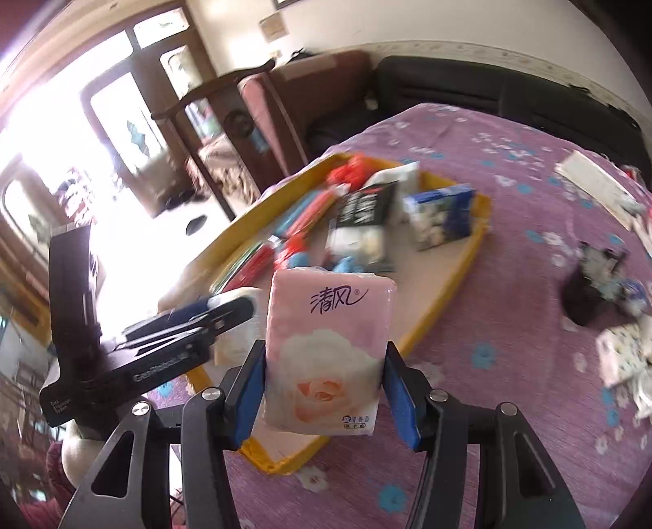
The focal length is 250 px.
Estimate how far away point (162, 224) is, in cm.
224.1
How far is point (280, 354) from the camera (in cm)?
10.1
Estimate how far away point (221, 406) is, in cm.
6.9
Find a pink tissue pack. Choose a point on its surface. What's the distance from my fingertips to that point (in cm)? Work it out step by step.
Where the fingertips would meet: pixel (324, 349), depth ≈ 12.9 cm
Pink tissue pack: pixel (327, 320), depth ≈ 10.2 cm
Forward = object depth - fingertip depth = 10.2 - 12.9 = -2.7 cm
Right of the fingertips ≈ 0.1 cm
Down from the fingertips ≈ -2.0 cm
Distance = √(forward² + right² + down²) = √((-2.7)² + 0.1² + (-2.0)²) = 3.4 cm
